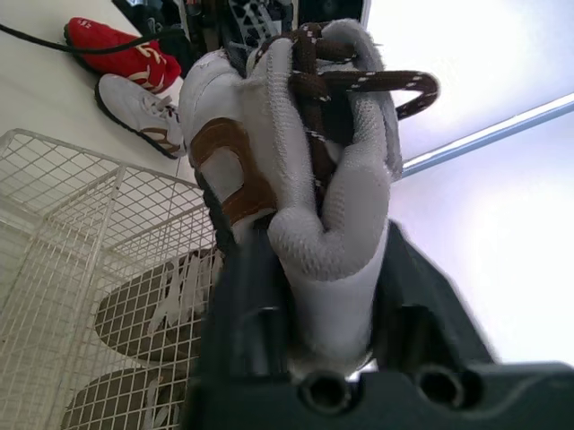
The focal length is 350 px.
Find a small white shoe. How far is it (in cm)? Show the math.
Pixel: (148, 116)
Endpoints: (132, 132), (155, 97)
Span in the image = sqrt((155 - 132)**2 + (132 - 97)**2) = 42 px
Real span ~ 5.8 cm
Distance from the camera = focal length * real span / span in the image = 350 * 5.8 / 42 = 48.3 cm
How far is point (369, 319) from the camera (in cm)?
6.7
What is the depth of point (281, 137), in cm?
7.1
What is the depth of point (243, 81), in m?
0.09
